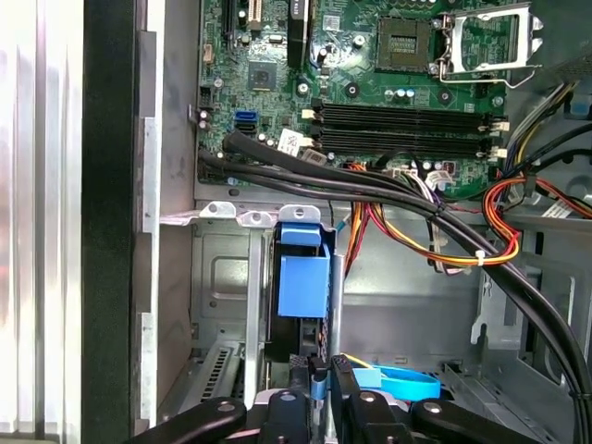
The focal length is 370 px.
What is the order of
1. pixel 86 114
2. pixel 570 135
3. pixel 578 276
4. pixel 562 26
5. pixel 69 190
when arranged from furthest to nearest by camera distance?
pixel 69 190 → pixel 570 135 → pixel 562 26 → pixel 578 276 → pixel 86 114

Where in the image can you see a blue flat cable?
(398,379)

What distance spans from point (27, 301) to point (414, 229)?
340 mm

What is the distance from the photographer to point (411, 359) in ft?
1.057

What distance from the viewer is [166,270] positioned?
236mm

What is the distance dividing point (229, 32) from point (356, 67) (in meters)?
0.101

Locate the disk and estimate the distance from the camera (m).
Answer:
(304, 288), 0.155 m

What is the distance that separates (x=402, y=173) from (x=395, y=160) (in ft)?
0.069

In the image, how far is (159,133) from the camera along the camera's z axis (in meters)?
0.141

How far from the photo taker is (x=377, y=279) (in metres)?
0.317

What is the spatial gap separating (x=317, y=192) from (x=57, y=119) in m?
0.235

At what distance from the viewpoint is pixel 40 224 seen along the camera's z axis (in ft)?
1.009

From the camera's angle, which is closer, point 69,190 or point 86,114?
point 86,114

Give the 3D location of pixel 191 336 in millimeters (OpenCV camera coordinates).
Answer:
(-87, 92, 304)

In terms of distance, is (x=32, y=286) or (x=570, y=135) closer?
(x=570, y=135)

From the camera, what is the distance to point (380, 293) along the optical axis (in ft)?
1.043

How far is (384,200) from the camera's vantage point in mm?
233

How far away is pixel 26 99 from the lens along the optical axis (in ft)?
0.980

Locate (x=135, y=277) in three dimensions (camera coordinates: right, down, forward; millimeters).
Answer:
(-62, 20, 140)

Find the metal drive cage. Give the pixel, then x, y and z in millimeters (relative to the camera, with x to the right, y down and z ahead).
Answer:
(223, 278), at (-62, 45, 310)
